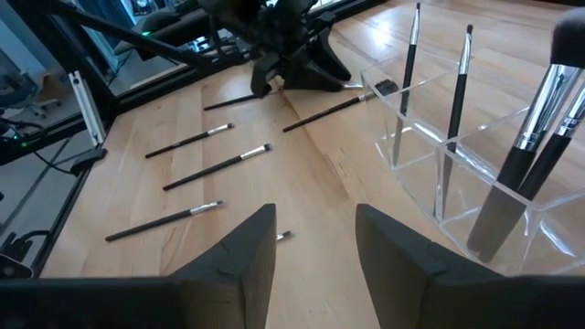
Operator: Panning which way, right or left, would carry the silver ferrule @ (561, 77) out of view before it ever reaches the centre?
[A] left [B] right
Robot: [A]
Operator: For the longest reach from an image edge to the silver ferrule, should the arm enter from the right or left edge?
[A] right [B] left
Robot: [B]
